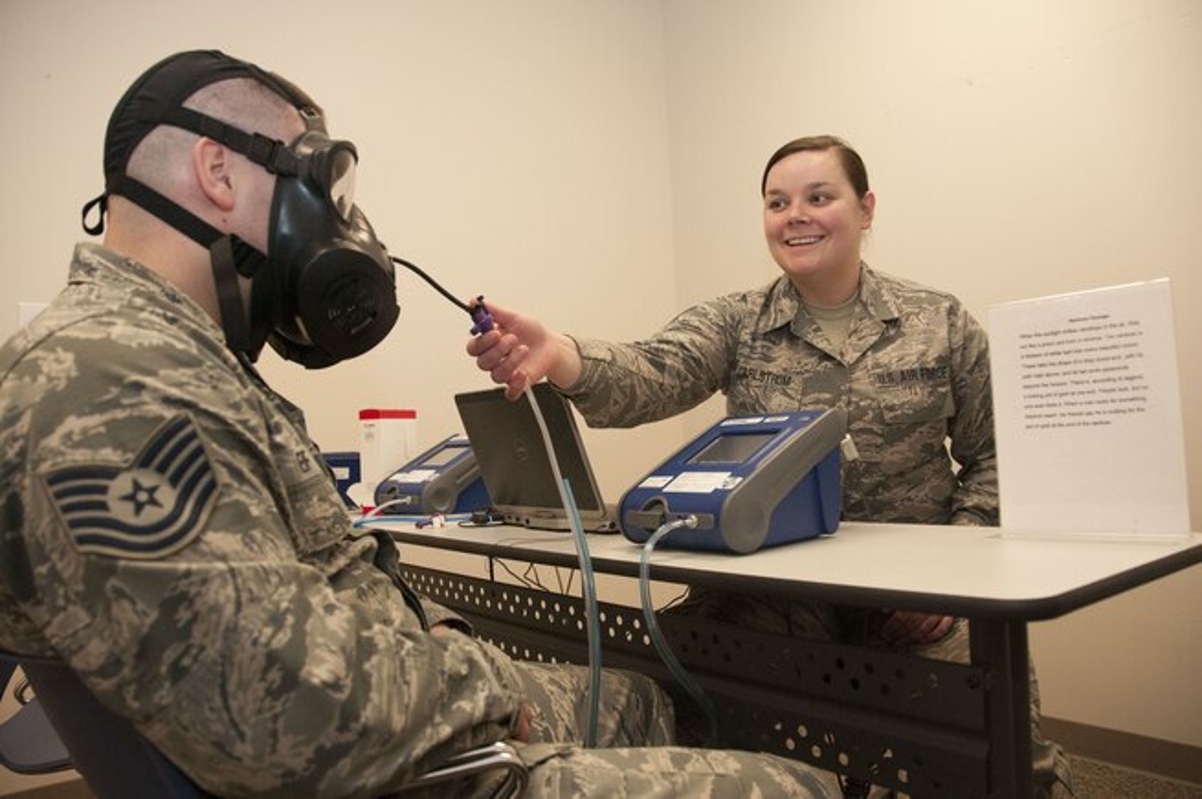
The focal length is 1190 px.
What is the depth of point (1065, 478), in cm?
136.5
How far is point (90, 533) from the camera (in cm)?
91.3
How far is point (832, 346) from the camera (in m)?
1.948
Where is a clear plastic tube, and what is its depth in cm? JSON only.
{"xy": [584, 573], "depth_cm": 139.1}
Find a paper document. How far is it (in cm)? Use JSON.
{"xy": [1089, 414], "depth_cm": 134.7}
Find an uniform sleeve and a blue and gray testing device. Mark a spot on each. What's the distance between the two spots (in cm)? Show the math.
Uniform sleeve: pixel (973, 425), depth ≈ 189.5 cm
Blue and gray testing device: pixel (745, 483), depth ≈ 137.9 cm
Gap in the image plane ≈ 43.0 cm
Depth gap = 189.5 − 137.9 = 51.6 cm
Straight-line distance = √(gap in the image plane² + depth gap²) = √(43.0² + 51.6²) = 67.2 cm
